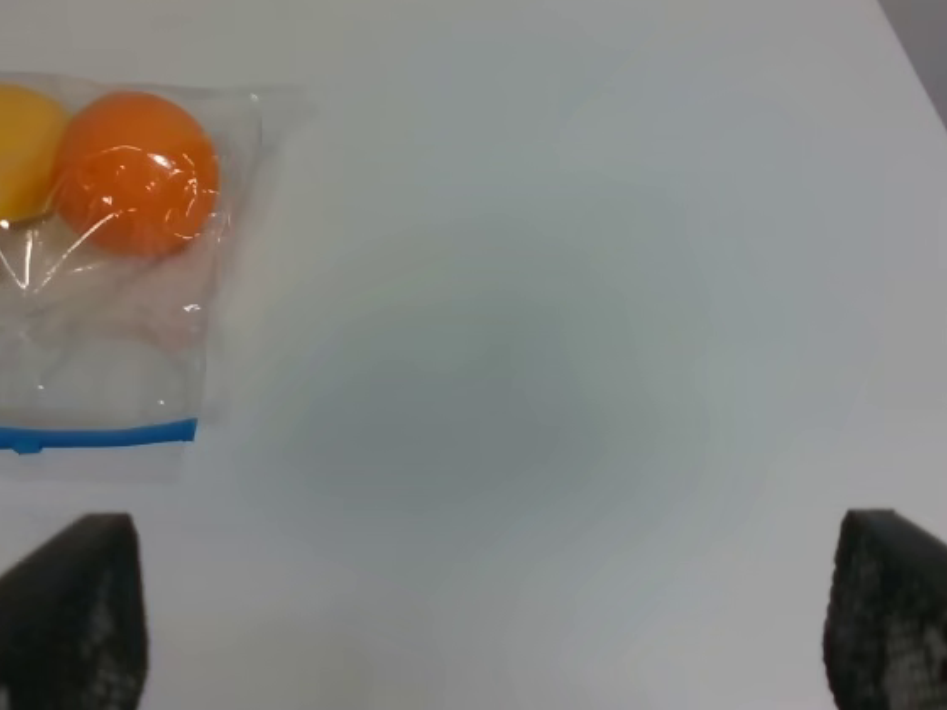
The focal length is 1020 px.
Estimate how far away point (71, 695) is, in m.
0.110
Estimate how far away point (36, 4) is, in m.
0.662
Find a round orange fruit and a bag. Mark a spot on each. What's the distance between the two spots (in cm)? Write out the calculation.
Round orange fruit: pixel (137, 164), depth ≈ 47.0 cm
Bag: pixel (73, 200), depth ≈ 47.6 cm
Gap across the image ≈ 3.5 cm
Depth gap = 47.6 - 47.0 = 0.6 cm
Distance = √(gap across the image² + depth gap²) = √(3.5² + 0.6²) = 3.6 cm
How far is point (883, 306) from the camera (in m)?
0.450
